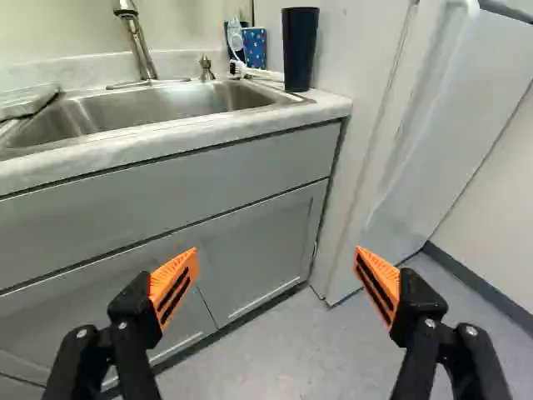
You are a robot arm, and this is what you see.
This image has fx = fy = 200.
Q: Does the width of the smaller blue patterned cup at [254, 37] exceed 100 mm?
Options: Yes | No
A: No
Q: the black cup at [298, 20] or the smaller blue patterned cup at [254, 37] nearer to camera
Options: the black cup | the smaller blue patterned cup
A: the black cup
